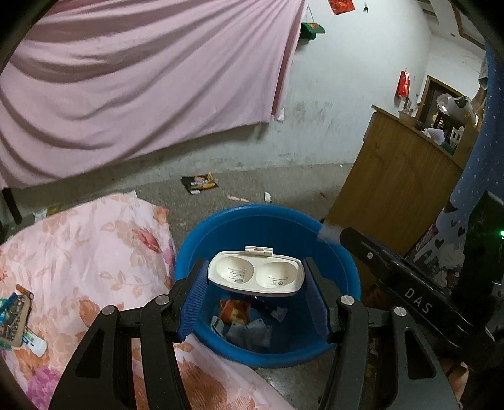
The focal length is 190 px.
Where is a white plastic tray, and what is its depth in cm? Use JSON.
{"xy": [256, 276], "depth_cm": 11.1}
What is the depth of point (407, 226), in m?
0.511
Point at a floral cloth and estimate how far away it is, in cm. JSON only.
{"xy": [88, 249], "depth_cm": 17.0}
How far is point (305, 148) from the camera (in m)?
1.522
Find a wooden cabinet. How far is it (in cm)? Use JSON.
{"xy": [394, 186], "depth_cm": 54.3}
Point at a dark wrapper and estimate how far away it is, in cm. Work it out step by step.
Location: (199, 183)
Edges: (183, 186), (216, 181)
Size in the image = sqrt((216 - 183)^2 + (186 - 181)^2) = 33 px
Actual size: about 20.7 cm
Distance from the camera = focal length * actual size / size in the image = 190 * 20.7 / 33 = 119.2 cm
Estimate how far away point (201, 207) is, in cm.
99.7
